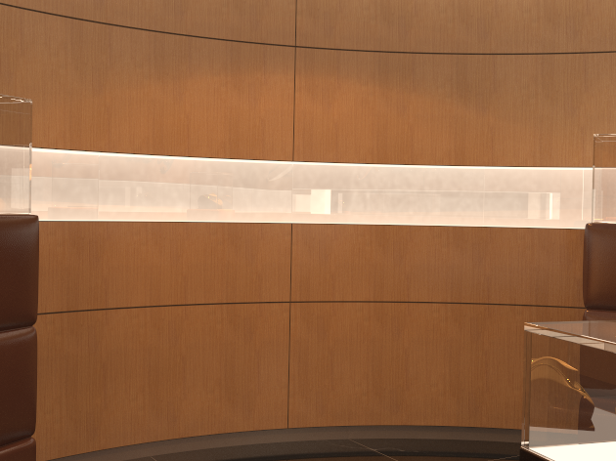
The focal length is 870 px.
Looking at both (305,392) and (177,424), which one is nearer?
(177,424)

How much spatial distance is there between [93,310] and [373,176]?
6.62ft

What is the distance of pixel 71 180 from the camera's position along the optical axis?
16.1ft

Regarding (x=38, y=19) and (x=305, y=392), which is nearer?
(x=38, y=19)

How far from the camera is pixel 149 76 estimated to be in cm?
519

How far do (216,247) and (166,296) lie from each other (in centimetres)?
44

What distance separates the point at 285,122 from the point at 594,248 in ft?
6.75

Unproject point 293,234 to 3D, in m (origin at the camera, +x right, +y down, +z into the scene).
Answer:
(-0.09, 0.03, 5.66)

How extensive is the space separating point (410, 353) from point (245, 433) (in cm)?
121

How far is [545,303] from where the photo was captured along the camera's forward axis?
18.9ft

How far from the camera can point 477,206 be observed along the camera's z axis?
229 inches

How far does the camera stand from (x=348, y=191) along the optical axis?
575 cm

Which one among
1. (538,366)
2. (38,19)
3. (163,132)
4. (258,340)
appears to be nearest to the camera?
(538,366)

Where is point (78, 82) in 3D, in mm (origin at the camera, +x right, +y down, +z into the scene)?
(-1304, -842, 4901)

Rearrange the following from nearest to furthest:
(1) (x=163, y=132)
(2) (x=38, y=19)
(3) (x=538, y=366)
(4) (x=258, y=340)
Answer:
(3) (x=538, y=366) → (2) (x=38, y=19) → (1) (x=163, y=132) → (4) (x=258, y=340)

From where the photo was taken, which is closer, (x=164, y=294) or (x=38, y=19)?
(x=38, y=19)

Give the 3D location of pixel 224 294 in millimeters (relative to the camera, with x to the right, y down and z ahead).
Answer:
(-531, 406, 5491)

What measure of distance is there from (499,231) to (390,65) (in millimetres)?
1320

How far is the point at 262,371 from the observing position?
5.61 metres

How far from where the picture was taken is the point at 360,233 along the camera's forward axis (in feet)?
18.9

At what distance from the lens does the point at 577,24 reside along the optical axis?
5.68 m

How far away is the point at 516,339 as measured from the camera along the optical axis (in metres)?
5.80

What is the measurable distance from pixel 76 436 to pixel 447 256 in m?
2.62
